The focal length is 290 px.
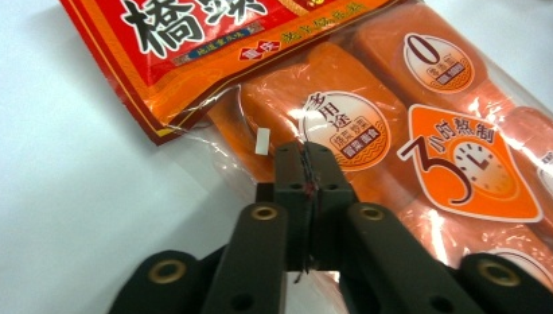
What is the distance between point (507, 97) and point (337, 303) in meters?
0.117

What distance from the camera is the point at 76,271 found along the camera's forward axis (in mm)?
95

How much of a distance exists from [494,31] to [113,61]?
0.232 metres

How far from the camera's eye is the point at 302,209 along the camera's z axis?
7.5 cm

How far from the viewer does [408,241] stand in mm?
60

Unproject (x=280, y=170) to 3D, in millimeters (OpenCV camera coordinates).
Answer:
(1, 4, 83)

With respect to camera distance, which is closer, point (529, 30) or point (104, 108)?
point (104, 108)

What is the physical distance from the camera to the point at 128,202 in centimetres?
10.7

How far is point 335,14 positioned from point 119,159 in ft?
0.402

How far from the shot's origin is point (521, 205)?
0.094 m

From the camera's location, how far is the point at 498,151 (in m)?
0.103

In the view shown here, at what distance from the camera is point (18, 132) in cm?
11.0

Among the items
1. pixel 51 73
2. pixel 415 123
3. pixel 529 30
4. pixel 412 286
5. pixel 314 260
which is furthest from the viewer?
pixel 529 30

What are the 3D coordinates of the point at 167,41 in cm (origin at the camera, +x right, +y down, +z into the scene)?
(-4.8, -5.0, 12.7)

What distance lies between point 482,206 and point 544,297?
43mm

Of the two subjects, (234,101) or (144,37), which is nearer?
(234,101)

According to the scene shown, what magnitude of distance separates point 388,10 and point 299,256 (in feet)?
0.437

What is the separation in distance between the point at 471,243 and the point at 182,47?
5.11 inches

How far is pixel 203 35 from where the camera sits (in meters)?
0.132

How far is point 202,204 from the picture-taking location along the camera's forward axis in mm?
112

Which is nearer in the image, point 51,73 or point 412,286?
point 412,286

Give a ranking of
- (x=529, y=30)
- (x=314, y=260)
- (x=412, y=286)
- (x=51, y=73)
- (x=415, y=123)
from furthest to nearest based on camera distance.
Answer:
1. (x=529, y=30)
2. (x=51, y=73)
3. (x=415, y=123)
4. (x=314, y=260)
5. (x=412, y=286)

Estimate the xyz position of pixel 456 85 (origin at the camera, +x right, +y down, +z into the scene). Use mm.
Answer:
(74, -29, 120)
